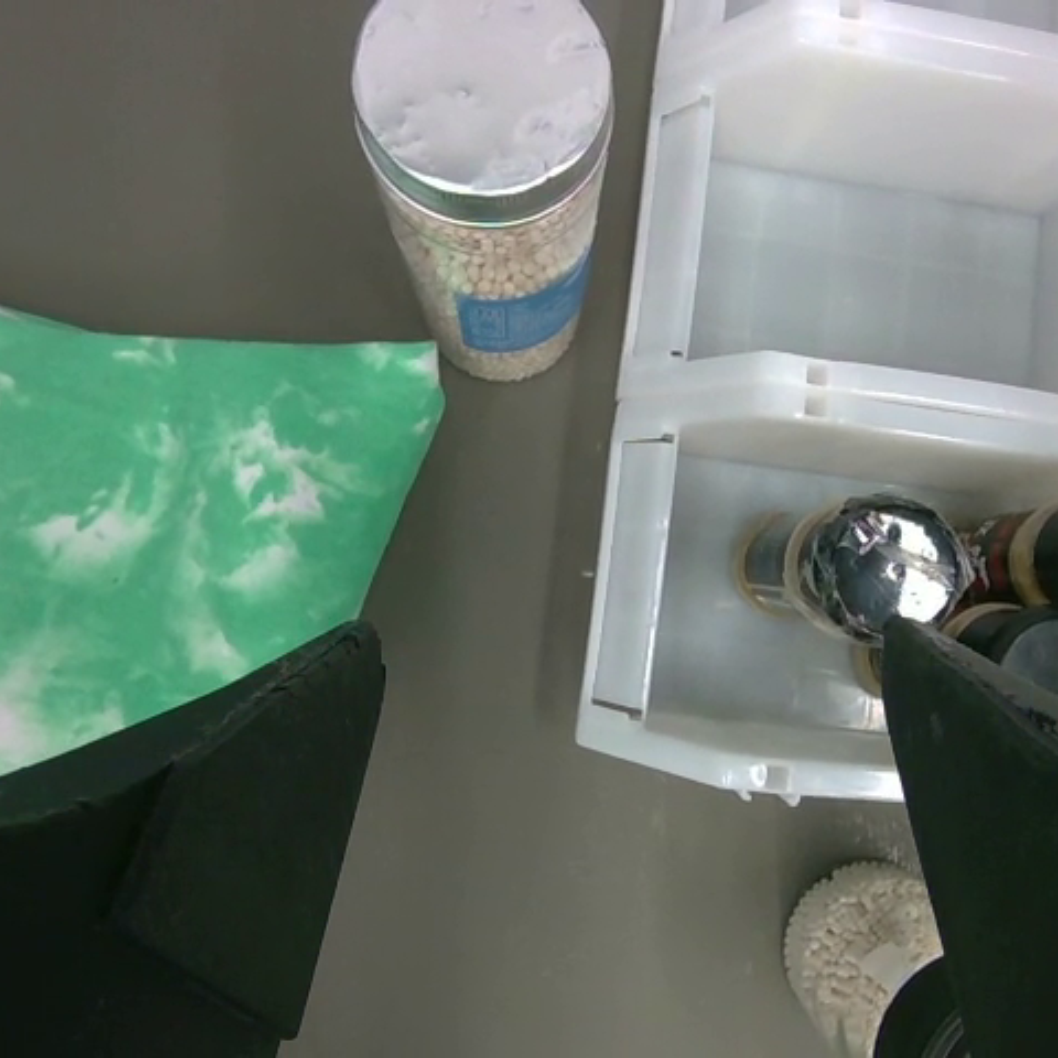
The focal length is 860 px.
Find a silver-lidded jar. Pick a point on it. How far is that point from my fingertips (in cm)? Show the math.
Where the fingertips would meet: pixel (627, 641), depth ≈ 14.9 cm
Silver-lidded jar: pixel (481, 93), depth ≈ 18.4 cm
Forward = object depth − fingertip depth = 18.4 − 14.9 = 3.5 cm
Right of the fingertips ≈ -3.1 cm
Down from the fingertips ≈ -11.3 cm
Distance = √(forward² + right² + down²) = √(3.5² + (-3.1)² + (-11.3)²) = 12.2 cm
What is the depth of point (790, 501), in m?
0.335
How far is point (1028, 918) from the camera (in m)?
0.094
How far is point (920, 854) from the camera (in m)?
0.129
